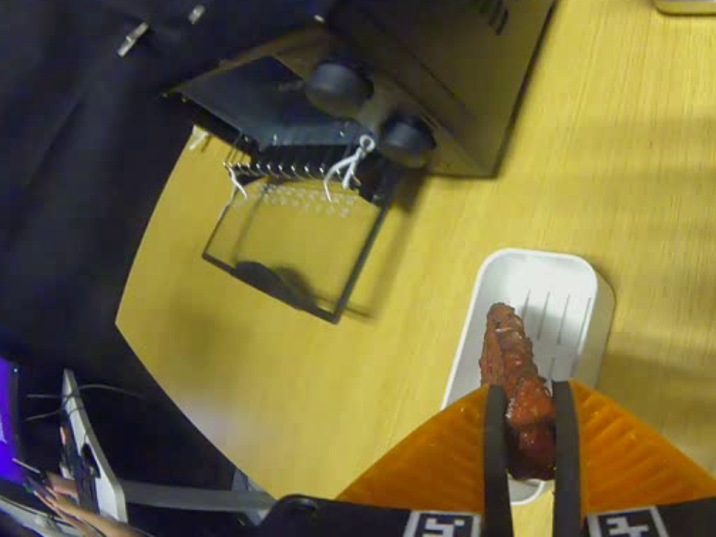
Euclidean distance the black toaster oven at <399, 29> to the white ribbed tray at <568, 312>: 8 in
Euclidean pixel <554, 143>–pixel <170, 296>: 24 in
measured distance pixel <282, 167> to pixel <467, 383>: 13 in
shallower of the white ribbed tray at <568, 312> and pixel <170, 296>: the white ribbed tray at <568, 312>
depth order pixel <554, 143> vs pixel <190, 302> - farther: pixel <190, 302>
